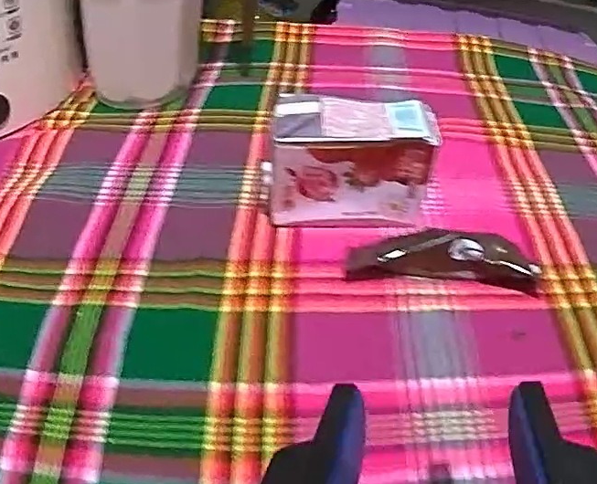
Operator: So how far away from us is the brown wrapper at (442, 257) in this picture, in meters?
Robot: 0.235 meters
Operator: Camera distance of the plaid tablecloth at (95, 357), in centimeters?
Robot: 20.6 centimeters
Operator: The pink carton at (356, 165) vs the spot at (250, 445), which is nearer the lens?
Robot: the spot at (250, 445)
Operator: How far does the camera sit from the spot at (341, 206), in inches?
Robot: 10.2 inches
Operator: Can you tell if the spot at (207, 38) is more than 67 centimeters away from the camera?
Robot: no
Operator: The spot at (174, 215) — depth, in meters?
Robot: 0.268 meters
